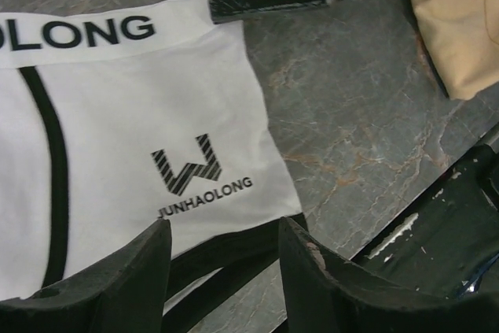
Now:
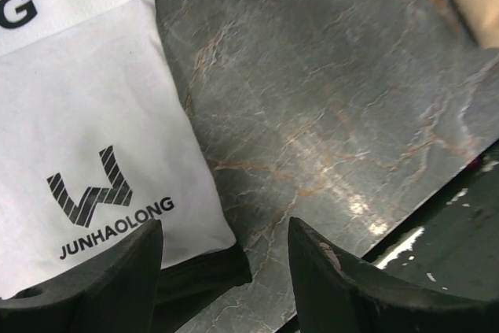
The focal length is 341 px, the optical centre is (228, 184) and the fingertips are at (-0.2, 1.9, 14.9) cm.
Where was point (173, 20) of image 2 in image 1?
[256, 49]
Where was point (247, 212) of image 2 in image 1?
[302, 194]
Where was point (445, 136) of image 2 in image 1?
[430, 153]
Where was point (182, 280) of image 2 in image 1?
[261, 239]
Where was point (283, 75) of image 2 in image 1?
[330, 99]
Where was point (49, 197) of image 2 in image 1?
[152, 168]
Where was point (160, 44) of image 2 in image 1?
[249, 66]
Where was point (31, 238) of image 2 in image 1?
[129, 201]
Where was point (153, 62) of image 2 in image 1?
[244, 78]
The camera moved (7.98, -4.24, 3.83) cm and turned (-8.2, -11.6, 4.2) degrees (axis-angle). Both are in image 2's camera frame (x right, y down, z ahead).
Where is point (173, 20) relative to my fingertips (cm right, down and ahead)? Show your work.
In image 1: (256, 49)
Lens distortion: small
Corrected for the turn = (256, 49) rotated by (8.2, 11.6, -4.2) degrees = (319, -22)
Disparity in x = 319 − 173 = 146 px
Pixels from centre = 319 − 228 = 91 px
Depth = (focal length × move right − pixels from centre × move ahead) ÷ disparity = (341 × 7.98 − 91 × 3.83) ÷ 146 = (2721.18 − 348.53) ÷ 146 = 2372.65 ÷ 146 = 16.3 cm
Right of the camera = (x − centre x) × depth ÷ focal length = (173 − 228) × 16.3 ÷ 341 = -2.6 cm
Down from the camera = (y − centre y) × depth ÷ focal length = (20 − 184) × 16.3 ÷ 341 = -7.8 cm
Offset = (right, down, depth) − fingertips = (-2.6, -7.8, 16.3) − (-0.2, 1.9, 14.9) = (-2.4, -9.7, 1.4) cm
Between the fingers? no
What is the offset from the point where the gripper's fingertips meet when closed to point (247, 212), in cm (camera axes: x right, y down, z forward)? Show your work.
In image 1: (302, 194)
Lens distortion: small
Corrected for the turn = (302, 194) rotated by (8.2, 11.6, -4.2) degrees = (378, 135)
Disparity in x = 378 − 247 = 131 px
Pixels from centre = 378 − 228 = 150 px
Depth = (focal length × move right − pixels from centre × move ahead) ÷ disparity = (341 × 7.98 − 150 × 3.83) ÷ 131 = (2721.18 − 574.5) ÷ 131 = 2146.68 ÷ 131 = 16.4 cm
Right of the camera = (x − centre x) × depth ÷ focal length = (247 − 228) × 16.4 ÷ 341 = 0.9 cm
Down from the camera = (y − centre y) × depth ÷ focal length = (212 − 184) × 16.4 ÷ 341 = 1.3 cm
Offset = (right, down, depth) − fingertips = (0.9, 1.3, 16.4) − (-0.2, 1.9, 14.9) = (1.1, -0.6, 1.5) cm
Between the fingers? maybe
